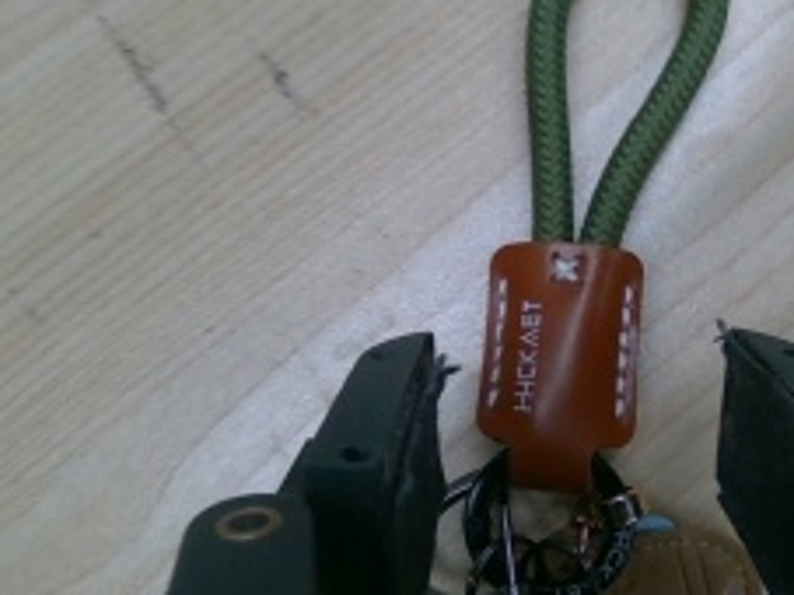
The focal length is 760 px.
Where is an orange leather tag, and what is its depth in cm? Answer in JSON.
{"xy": [557, 386], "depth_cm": 12.0}
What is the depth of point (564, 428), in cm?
11.9
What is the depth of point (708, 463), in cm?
12.9
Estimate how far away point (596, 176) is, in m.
0.133
